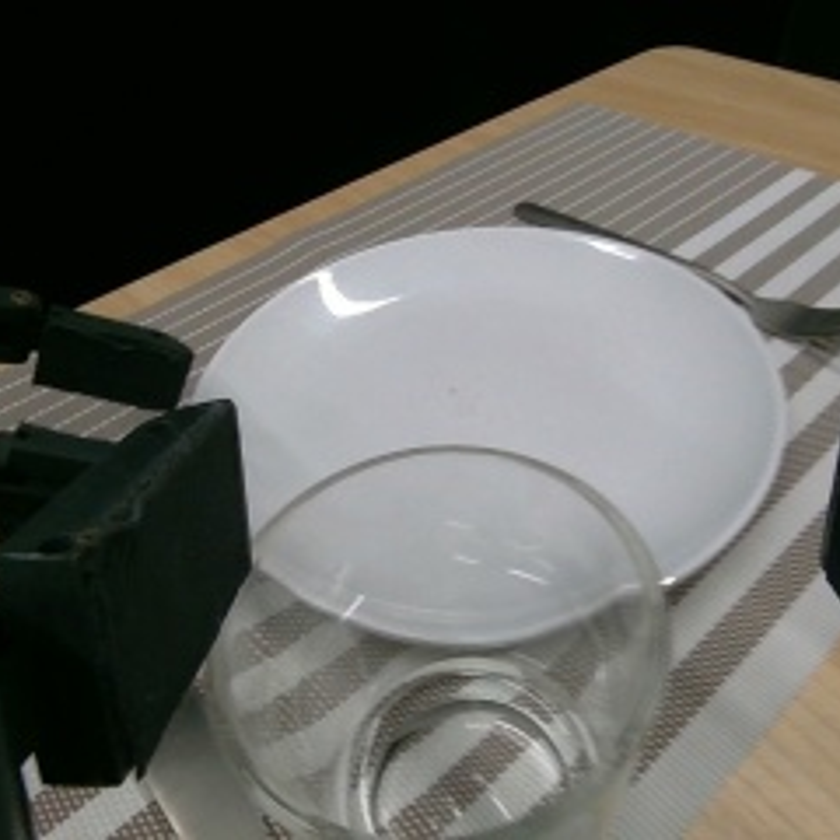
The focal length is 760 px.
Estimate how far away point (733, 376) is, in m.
0.260
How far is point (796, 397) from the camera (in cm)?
27.1
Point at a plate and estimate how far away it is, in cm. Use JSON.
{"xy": [530, 341], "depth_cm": 29.7}
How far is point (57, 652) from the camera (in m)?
0.065
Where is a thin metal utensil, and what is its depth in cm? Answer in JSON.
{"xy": [789, 320], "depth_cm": 29.9}
